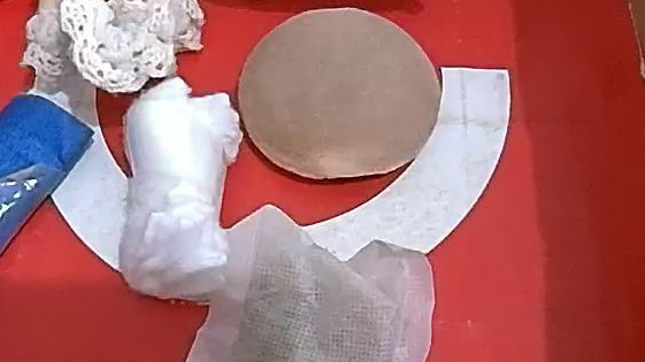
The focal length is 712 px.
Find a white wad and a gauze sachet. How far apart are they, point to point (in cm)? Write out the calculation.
White wad: at (175, 187), depth ≈ 15.9 cm
Gauze sachet: at (315, 346), depth ≈ 14.6 cm
Gap across the image ≈ 4.5 cm
Depth gap = 15.9 - 14.6 = 1.3 cm
Straight-line distance = sqrt(gap across the image^2 + depth gap^2) = sqrt(4.5^2 + 1.3^2) = 4.7 cm
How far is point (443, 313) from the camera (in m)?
0.161
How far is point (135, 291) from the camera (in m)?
0.172
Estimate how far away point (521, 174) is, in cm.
17.5
